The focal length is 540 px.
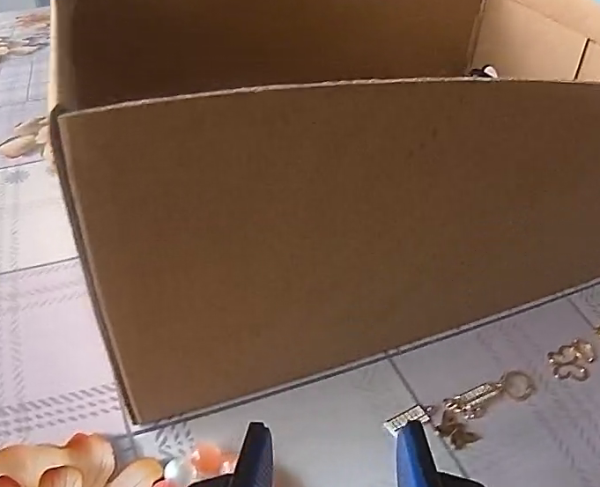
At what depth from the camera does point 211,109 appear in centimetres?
10.9

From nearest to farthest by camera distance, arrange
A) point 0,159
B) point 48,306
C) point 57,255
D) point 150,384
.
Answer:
point 150,384, point 48,306, point 57,255, point 0,159

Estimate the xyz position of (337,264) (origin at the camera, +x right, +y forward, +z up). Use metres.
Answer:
(0.011, 0.157, -0.006)

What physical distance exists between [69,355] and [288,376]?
8.5cm

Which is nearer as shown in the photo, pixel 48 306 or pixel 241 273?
pixel 241 273

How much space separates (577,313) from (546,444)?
0.258ft

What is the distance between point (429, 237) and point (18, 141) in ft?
0.902

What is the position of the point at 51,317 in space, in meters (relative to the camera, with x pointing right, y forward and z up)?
(-0.103, 0.205, -0.028)

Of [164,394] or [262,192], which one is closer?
[262,192]

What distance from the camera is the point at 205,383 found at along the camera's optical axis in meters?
0.169

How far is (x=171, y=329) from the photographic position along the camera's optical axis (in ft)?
0.481

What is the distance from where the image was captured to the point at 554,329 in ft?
0.717

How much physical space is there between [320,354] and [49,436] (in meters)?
0.100

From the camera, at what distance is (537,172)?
6.46 inches

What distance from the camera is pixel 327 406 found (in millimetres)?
183

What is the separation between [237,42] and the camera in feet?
1.055

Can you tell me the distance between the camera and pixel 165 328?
146 millimetres

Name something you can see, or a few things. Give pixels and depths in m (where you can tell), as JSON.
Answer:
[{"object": "orange bead bracelet", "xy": [192, 466]}, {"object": "open cardboard box", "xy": [377, 222], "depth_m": 0.151}]
